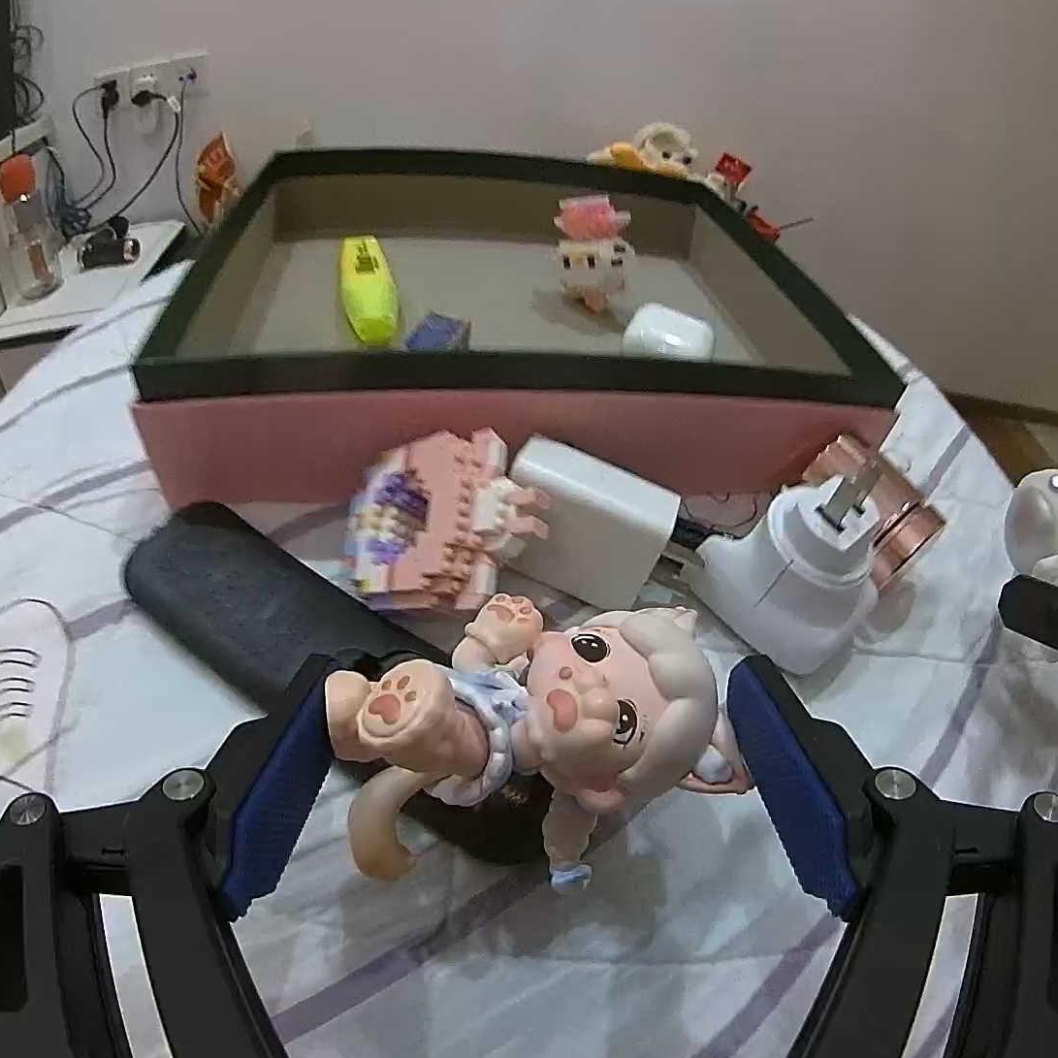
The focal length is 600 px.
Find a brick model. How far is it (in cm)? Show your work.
Location: (432, 527)
Edges: (446, 432), (446, 607)
Apparent size = 607 - 432 = 175 px
Real size ~ 4.9 cm
Depth = focal length * real size / apparent size = 600 * 4.9 / 175 = 16.8 cm
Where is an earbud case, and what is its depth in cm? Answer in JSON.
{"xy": [668, 333], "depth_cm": 25.9}
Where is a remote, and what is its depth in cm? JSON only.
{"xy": [227, 602], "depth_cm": 15.0}
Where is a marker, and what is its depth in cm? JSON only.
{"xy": [366, 304], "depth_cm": 24.4}
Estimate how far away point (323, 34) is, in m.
0.770
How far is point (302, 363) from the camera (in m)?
0.155
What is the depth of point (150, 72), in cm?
70.8
